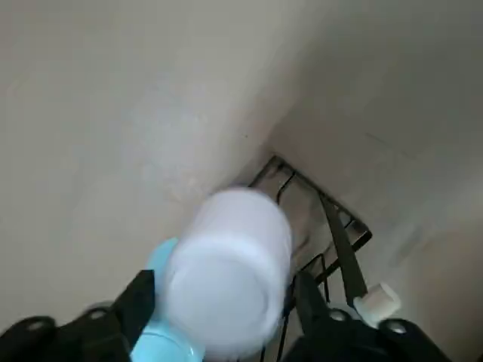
The left-right offset of the light blue cup at (161, 343) with respect to the end effector is 3.7 centimeters left.
The gripper is lined up with the white cup at (229, 267) once it moves 0.1 centimeters right and 0.9 centimeters up.
